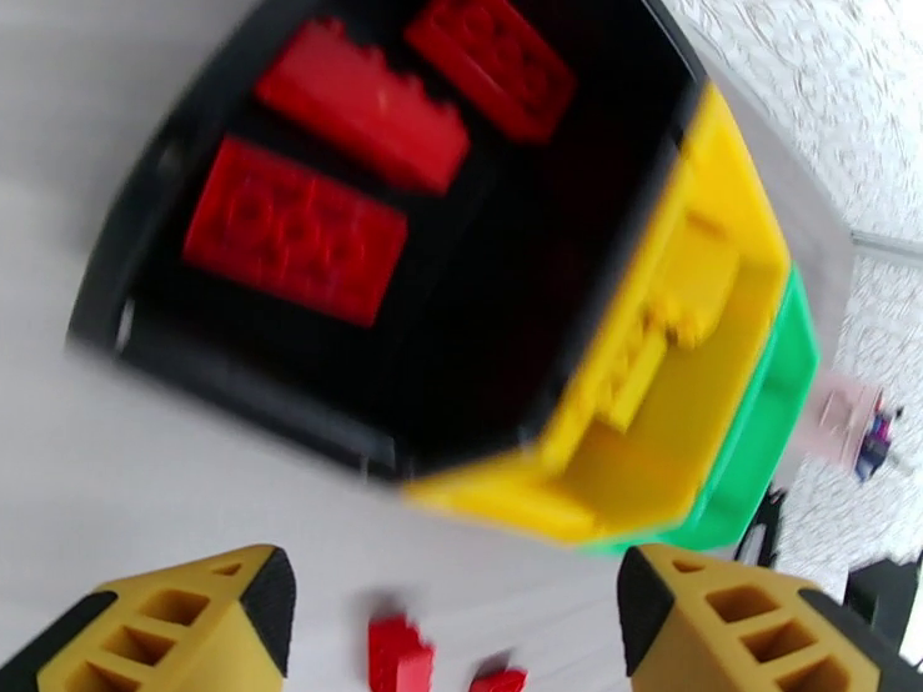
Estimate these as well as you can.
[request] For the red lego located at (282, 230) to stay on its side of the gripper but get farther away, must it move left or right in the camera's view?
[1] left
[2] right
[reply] 1
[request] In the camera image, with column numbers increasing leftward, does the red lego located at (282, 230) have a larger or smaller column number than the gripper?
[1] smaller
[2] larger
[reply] 2
